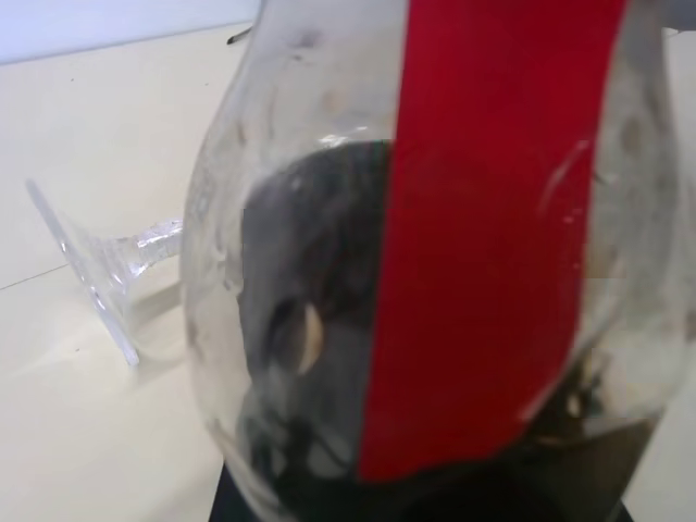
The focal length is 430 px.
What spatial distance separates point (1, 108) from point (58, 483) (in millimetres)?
334

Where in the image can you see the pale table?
[98,121]

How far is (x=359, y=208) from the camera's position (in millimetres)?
152

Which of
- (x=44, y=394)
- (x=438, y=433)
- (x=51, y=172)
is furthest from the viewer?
(x=51, y=172)

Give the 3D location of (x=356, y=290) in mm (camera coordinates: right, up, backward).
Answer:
(3, -9, -133)

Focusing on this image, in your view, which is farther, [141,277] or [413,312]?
[141,277]

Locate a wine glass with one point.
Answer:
(102, 268)

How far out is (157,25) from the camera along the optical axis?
0.48m

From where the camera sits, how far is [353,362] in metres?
0.12

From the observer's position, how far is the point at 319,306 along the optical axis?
132mm

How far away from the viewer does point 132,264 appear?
201 millimetres

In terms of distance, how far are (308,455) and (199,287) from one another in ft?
0.29

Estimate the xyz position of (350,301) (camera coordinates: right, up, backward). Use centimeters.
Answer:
(0.1, -1.2, -13.1)

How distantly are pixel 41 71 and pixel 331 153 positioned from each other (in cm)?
38.4

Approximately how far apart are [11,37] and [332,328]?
0.51 m

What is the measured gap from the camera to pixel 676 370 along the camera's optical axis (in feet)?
0.47

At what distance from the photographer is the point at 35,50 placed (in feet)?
1.43

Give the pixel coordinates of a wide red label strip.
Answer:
(488,240)

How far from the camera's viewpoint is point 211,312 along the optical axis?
0.505 ft

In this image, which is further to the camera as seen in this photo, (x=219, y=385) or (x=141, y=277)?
(x=141, y=277)
